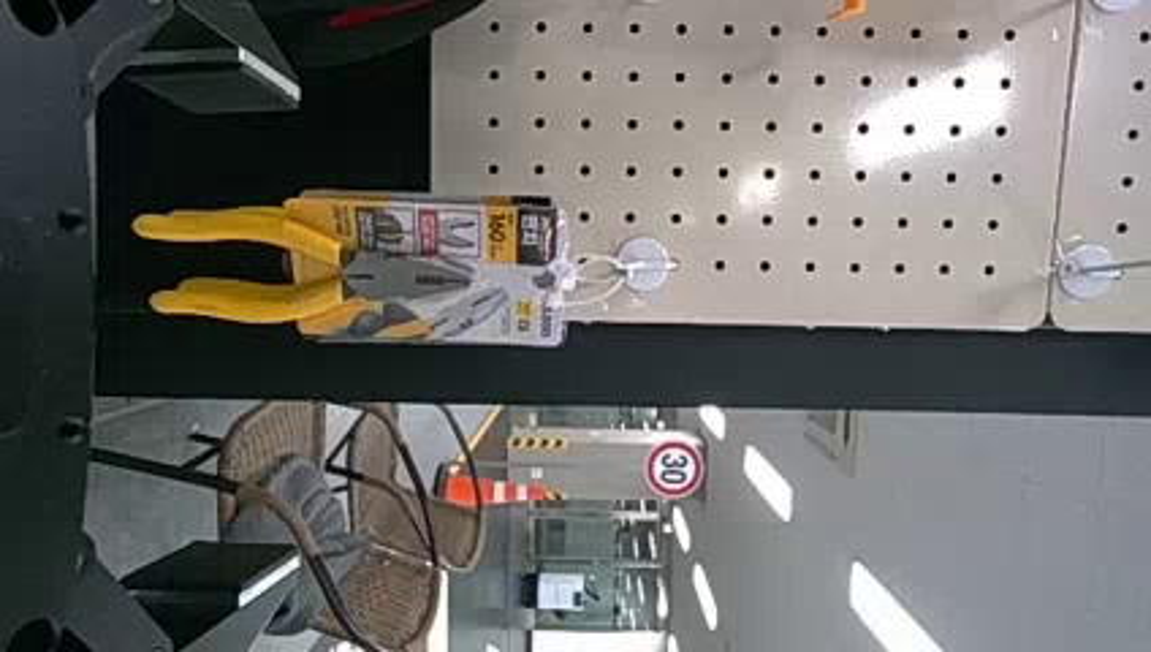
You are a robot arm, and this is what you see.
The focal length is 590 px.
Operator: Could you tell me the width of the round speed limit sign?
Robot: 48.9 cm.
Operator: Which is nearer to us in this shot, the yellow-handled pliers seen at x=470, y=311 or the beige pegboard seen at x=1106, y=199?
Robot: The yellow-handled pliers.
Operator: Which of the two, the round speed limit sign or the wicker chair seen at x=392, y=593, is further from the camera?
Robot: The round speed limit sign.
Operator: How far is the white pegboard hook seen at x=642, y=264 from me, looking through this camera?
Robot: 37.4 cm.
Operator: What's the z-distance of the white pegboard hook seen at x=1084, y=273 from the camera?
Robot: 37.3 cm.
